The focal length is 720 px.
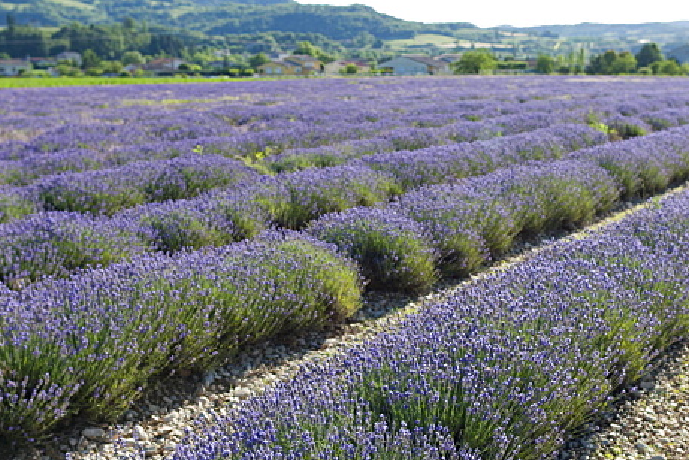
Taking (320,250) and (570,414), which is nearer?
(570,414)

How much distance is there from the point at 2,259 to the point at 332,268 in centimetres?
240

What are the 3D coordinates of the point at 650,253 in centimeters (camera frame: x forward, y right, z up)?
(498, 215, -17)

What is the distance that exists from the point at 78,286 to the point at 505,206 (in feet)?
14.1

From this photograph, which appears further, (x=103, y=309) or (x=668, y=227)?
(x=668, y=227)

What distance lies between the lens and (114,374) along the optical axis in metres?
3.65

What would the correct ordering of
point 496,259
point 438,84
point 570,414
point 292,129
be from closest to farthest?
1. point 570,414
2. point 496,259
3. point 292,129
4. point 438,84

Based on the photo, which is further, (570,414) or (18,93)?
(18,93)

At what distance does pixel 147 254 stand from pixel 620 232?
3.71 meters

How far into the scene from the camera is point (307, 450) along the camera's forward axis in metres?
2.41

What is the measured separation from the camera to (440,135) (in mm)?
12444

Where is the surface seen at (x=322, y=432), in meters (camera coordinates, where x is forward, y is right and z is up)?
(2.53, -0.08, -0.73)

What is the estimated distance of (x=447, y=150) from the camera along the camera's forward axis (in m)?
10.1

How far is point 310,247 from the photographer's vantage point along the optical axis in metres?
5.36

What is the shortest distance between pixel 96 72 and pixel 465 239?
63.2 metres

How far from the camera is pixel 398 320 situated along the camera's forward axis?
5139mm

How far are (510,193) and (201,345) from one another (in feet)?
14.1

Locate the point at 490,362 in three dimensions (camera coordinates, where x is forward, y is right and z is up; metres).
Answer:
(3.11, 0.65, -0.59)

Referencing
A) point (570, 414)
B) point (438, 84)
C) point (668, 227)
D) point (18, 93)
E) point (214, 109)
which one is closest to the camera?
point (570, 414)

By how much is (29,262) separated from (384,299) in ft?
8.78

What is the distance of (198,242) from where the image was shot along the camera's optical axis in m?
6.23

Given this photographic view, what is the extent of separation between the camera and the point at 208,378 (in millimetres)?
4281

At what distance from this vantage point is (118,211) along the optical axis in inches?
286
